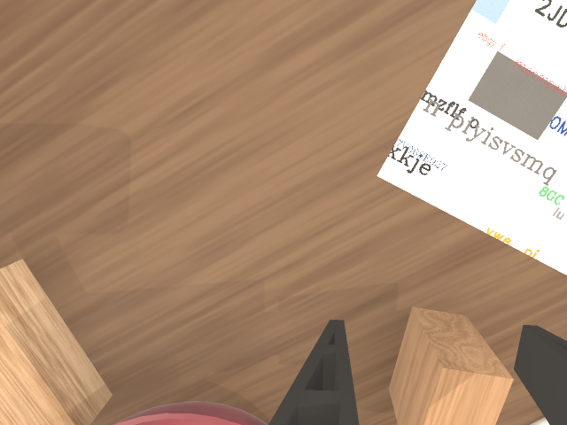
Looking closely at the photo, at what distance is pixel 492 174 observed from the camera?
137 mm

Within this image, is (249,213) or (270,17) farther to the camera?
(249,213)

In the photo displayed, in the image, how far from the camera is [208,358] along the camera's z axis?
0.582ft

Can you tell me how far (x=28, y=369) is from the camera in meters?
0.159

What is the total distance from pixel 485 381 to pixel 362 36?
0.140 m

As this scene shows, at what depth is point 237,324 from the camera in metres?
0.170

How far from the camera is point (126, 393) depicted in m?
0.189

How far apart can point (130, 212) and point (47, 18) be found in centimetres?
8.2

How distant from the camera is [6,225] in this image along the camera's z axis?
169 millimetres

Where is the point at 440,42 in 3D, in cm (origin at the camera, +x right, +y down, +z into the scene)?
(6.3, -6.7, 12.7)

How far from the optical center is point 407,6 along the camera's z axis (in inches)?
4.92

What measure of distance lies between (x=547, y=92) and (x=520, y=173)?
0.034m

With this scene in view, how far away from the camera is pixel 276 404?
181mm

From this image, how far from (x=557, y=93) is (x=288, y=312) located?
0.500 ft

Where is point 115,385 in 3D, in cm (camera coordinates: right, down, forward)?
(-8.8, 9.2, 18.8)
